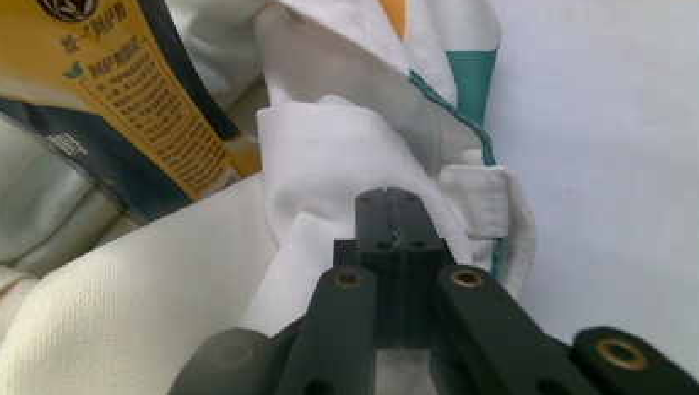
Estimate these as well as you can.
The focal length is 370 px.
[request] If you measured from the camera, would the point at 27,156 or the point at 350,39 be closer?
A: the point at 350,39 B: the point at 27,156
[reply] A
[request] For this image, determine the depth of the point at 225,66.
A: 171 millimetres B: 63 millimetres C: 103 millimetres
[reply] A
[request] From the camera, how far is the point at 595,259?
A: 218 millimetres B: 144 millimetres
[reply] B
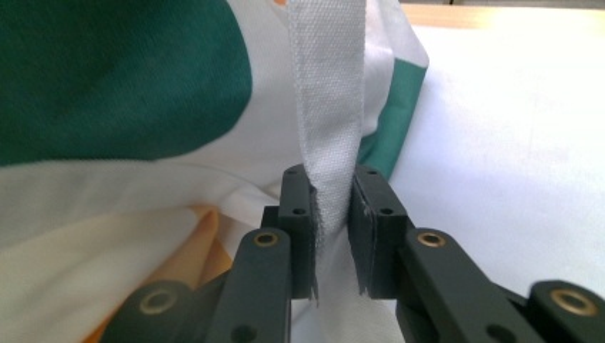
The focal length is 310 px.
[request] If you measured from the camera, would the point at 395,89 or the point at 308,255 be closer?
A: the point at 395,89 B: the point at 308,255
[reply] B
[request] For this image, determine the depth of the point at 415,116.
A: 111 millimetres B: 222 millimetres
[reply] B
[request] From the camera, how far is the point at 196,237?
A: 98 millimetres B: 265 millimetres C: 162 millimetres
[reply] C
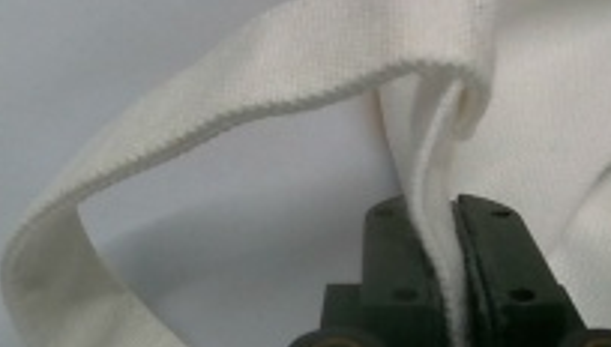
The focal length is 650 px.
[request] If you measured from the camera, would the point at 474,222 or the point at 483,169 be closer?
A: the point at 474,222 B: the point at 483,169
[reply] A
[request] For this image, determine the depth of the point at 510,294.
A: 15 millimetres B: 77 millimetres C: 45 millimetres D: 26 millimetres
[reply] B
[request] From the camera, how far is the point at 289,186?
A: 175 millimetres B: 98 millimetres
[reply] A
